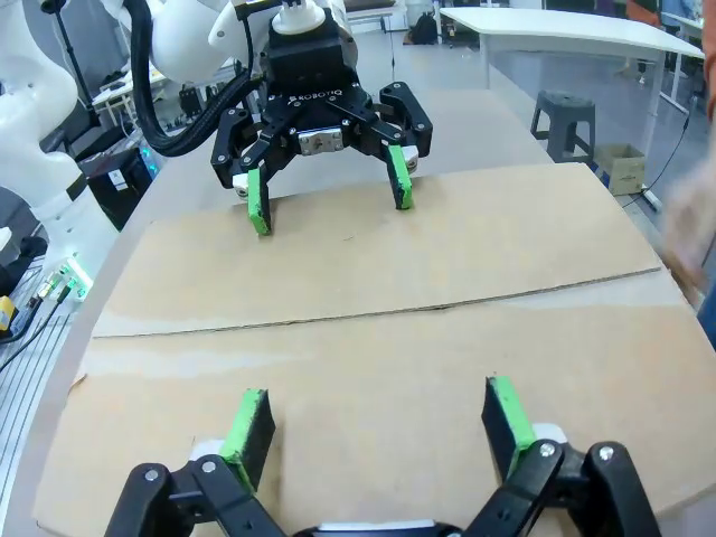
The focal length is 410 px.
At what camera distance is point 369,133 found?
0.27 m

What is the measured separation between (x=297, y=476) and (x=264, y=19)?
0.30 meters

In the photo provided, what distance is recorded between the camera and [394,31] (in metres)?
4.27

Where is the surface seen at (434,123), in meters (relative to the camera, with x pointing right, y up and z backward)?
(0.114, 0.232, -0.577)

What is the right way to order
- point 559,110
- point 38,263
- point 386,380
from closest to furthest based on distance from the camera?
point 386,380 → point 38,263 → point 559,110

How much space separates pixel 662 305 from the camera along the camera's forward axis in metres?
0.15

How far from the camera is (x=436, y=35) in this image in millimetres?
3903

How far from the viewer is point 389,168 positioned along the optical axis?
256 millimetres

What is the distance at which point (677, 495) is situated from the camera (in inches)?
3.85

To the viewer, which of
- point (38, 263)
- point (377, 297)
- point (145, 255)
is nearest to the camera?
point (377, 297)

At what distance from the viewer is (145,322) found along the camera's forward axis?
8.57 inches

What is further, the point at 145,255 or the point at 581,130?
the point at 581,130

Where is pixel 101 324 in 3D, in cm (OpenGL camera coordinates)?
(-16.4, -3.0, -22.1)

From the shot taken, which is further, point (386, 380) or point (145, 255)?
point (145, 255)

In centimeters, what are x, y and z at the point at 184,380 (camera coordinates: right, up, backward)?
(-8.7, -5.2, -18.5)

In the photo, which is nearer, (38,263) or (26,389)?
(26,389)

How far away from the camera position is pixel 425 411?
0.16m

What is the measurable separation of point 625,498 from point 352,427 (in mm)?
110

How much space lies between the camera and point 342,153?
542 mm

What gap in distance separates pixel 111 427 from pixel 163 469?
0.09m

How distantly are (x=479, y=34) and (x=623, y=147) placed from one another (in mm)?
1078

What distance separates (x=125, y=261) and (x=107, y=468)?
377 millimetres

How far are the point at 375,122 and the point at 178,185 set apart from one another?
42.1cm
